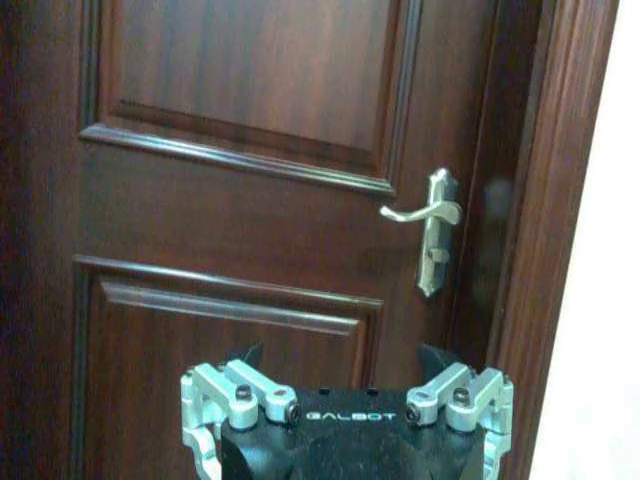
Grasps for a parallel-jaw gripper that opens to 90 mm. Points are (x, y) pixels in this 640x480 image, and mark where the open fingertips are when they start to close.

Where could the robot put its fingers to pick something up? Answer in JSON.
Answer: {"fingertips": [[413, 227], [415, 195]]}

